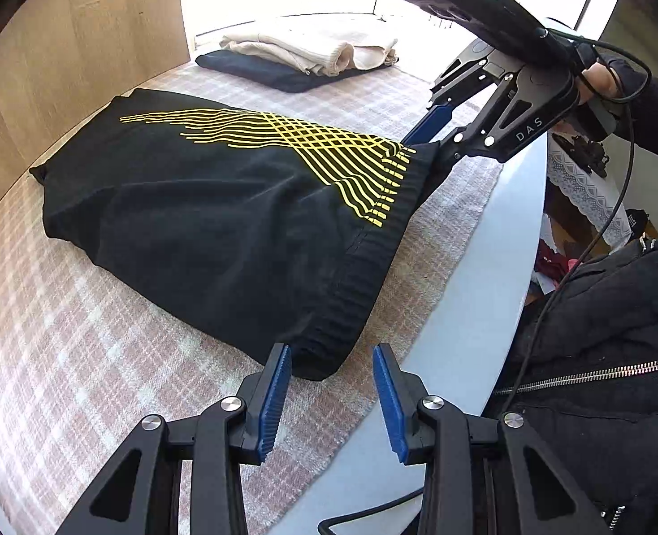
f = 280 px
Is point (124, 405) less than 7.8 cm from the camera? Answer yes or no. No
Point (301, 388) closer than point (327, 103)? Answer yes or no. Yes
Estimate depth: point (110, 272). I need it in centimetres. Just the number. 18.3
Next: point (538, 199) or point (273, 268), which is closer to the camera? point (273, 268)
Determine the distance from point (273, 268) to point (301, 363). I need it in centimetres. Just the number. 6.3
Depth reading at point (301, 363) in centimetres? Just the number. 16.0
